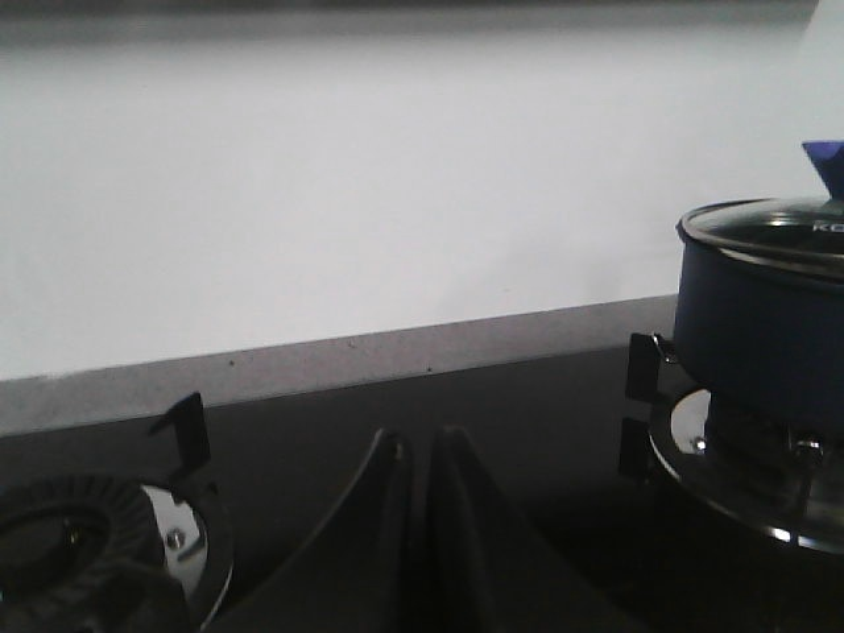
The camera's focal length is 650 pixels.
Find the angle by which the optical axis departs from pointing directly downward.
About 63°.
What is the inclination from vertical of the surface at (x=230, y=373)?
About 90°.
